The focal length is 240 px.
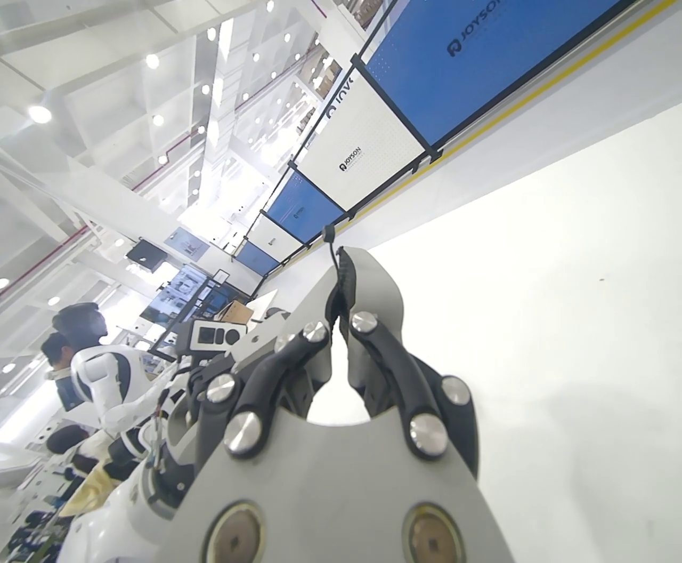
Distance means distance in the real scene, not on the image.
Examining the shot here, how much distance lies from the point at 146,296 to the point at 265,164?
11.536 ft

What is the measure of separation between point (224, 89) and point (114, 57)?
1.873m

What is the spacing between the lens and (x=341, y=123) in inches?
79.71

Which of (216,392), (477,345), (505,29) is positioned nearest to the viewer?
(216,392)

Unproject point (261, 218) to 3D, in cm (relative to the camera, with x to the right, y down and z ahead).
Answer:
(-146.8, -69.4, 359.7)

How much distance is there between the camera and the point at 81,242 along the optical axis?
12.043ft

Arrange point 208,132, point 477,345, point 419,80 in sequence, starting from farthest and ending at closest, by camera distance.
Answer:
point 208,132 > point 419,80 > point 477,345

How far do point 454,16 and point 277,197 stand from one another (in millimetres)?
2464

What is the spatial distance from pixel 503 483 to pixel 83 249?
580.1 centimetres

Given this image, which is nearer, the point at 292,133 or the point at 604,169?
the point at 604,169

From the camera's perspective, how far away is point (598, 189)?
0.282 meters

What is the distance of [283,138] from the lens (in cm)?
536.5

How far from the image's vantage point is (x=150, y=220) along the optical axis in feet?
11.634

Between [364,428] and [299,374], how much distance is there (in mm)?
30

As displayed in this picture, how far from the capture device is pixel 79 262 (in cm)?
379.7

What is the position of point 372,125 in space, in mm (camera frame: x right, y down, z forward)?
(112, -1138, 1944)

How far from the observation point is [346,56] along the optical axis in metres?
4.343

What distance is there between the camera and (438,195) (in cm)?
163.4

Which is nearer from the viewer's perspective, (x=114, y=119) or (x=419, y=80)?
(x=419, y=80)

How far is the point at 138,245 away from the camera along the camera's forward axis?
11.500ft

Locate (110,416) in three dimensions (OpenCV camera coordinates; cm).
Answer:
(-79.5, 48.7, 75.8)

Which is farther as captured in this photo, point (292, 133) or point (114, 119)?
point (292, 133)

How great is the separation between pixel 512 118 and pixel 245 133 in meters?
5.363
